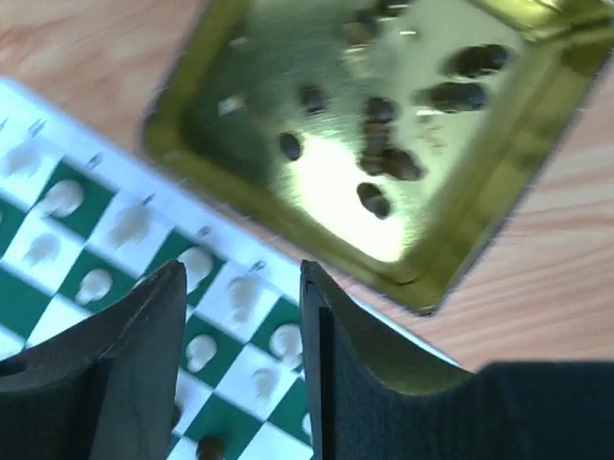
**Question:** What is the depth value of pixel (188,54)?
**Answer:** About 10.9 inches from the camera.

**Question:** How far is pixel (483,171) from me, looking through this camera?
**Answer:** The depth is 11.8 inches.

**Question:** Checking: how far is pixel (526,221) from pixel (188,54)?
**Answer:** I get 8.4 inches.

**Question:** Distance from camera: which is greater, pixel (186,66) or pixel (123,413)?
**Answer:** Pixel (186,66) is the farther one.

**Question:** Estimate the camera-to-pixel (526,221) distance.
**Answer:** Estimated at 12.3 inches.

